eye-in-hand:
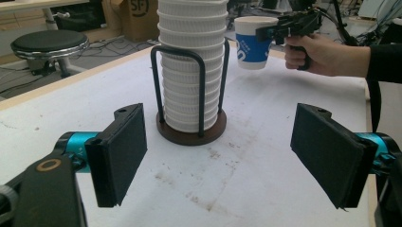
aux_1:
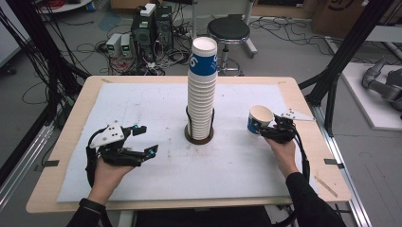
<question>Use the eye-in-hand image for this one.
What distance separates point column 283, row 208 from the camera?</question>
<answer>About 214 millimetres.</answer>
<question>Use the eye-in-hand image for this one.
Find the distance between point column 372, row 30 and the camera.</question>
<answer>Somewhere near 2359 millimetres.</answer>
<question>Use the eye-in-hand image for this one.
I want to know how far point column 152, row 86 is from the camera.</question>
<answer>The camera is 414 millimetres from point column 152, row 86.</answer>
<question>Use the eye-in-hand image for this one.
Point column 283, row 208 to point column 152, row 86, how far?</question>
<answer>Just about 312 millimetres.</answer>
